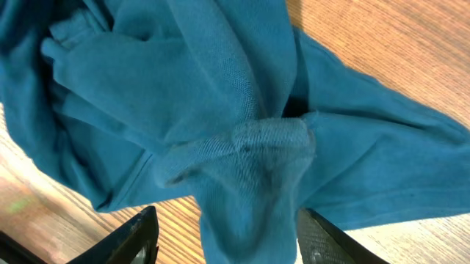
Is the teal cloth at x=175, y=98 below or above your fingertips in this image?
Above
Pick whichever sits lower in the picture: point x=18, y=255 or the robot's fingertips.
Point x=18, y=255
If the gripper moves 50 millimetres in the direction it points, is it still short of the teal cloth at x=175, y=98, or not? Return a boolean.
True
